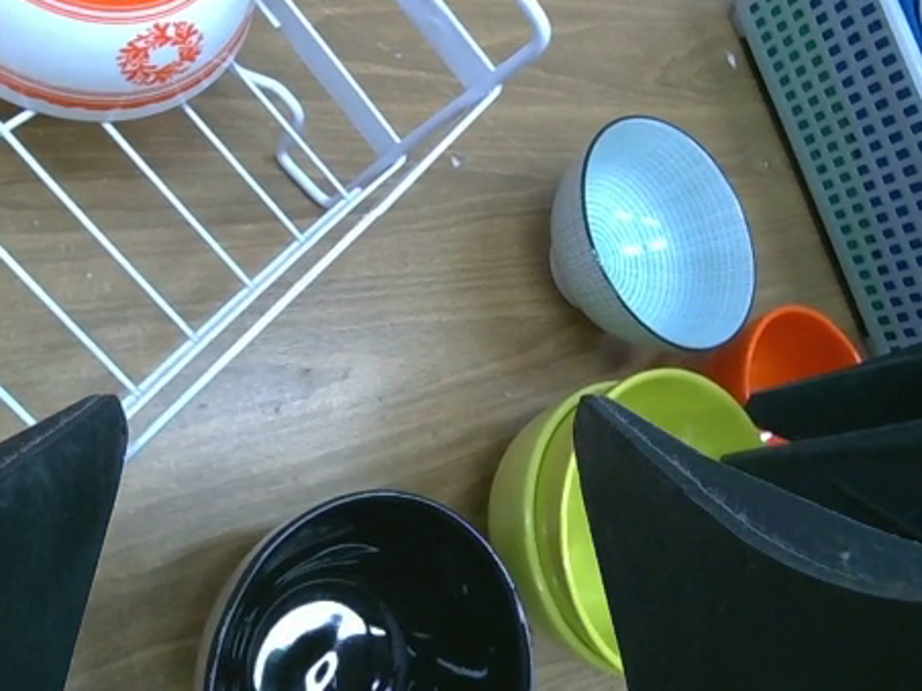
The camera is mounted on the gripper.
**Question:** Does a 0.071 metres forward stroke of the gripper leave the fingertips short of the orange bowl at (794,343)? Yes or no?
**Answer:** Yes.

**Question:** Would the black-inside bowl at (368,673) be too far away for the gripper fingertips to reach if they can move at most 0.4 metres in a straight line? Yes or no?
**Answer:** No.

**Question:** Relative to the photo, should the black-inside bowl at (368,673) be pushed down or up so it arrives at the orange bowl at (794,343)?
**Answer:** Up.

**Question:** Should the robot move its gripper left or right to line up with the orange bowl at (794,343)?
**Answer:** Right.

